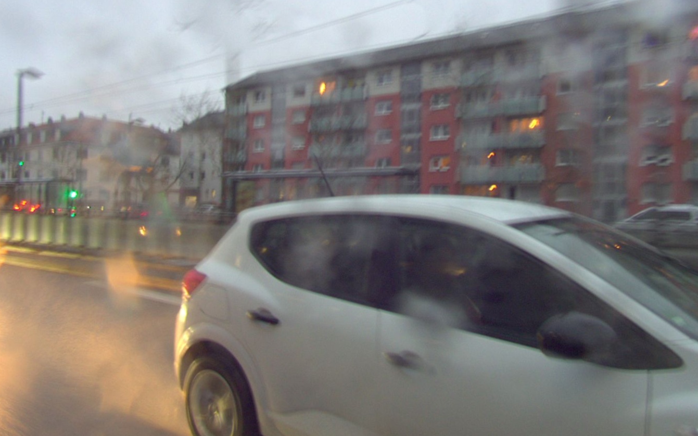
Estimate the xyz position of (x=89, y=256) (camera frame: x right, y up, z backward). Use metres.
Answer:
(-5.43, -0.79, -10.88)

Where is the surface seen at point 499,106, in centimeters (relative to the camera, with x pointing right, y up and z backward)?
(1205, 871, -4132)

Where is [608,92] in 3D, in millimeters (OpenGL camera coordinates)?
(21342, 10083, -42412)

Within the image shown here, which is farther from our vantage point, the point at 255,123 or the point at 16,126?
the point at 255,123

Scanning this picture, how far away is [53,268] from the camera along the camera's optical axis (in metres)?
10.5

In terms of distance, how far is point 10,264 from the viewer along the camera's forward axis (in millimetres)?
11040

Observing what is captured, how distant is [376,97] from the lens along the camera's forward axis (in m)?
48.0

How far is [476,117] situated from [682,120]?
14811 mm

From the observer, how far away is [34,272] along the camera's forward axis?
10280 mm

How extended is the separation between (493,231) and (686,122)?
38.8 metres

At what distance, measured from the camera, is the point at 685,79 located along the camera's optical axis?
34.3m

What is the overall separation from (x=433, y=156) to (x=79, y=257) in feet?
122

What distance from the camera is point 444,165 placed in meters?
49.2

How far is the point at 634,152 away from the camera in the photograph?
36307 millimetres

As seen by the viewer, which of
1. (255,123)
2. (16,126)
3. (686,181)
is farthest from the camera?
(255,123)

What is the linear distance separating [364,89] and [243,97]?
19311mm

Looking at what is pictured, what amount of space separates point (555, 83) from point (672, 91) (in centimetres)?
769

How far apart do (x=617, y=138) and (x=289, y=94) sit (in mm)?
31301

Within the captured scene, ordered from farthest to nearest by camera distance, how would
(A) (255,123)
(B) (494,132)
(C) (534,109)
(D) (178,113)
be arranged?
(A) (255,123) > (B) (494,132) > (C) (534,109) > (D) (178,113)

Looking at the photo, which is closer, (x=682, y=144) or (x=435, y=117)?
(x=682, y=144)

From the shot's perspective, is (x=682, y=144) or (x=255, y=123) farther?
(x=255, y=123)

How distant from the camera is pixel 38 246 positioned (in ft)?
40.9

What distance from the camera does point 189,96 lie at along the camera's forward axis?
2693cm
